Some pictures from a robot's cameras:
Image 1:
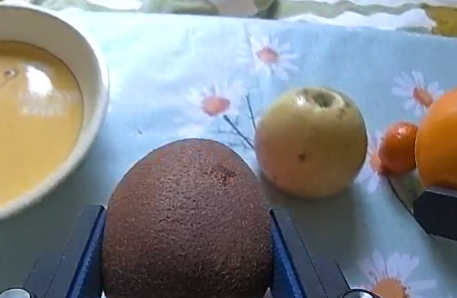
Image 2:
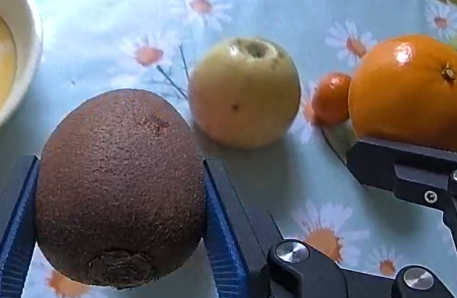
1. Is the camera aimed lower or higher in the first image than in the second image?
higher
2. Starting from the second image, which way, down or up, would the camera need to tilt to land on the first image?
up
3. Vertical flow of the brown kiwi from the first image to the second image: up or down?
up
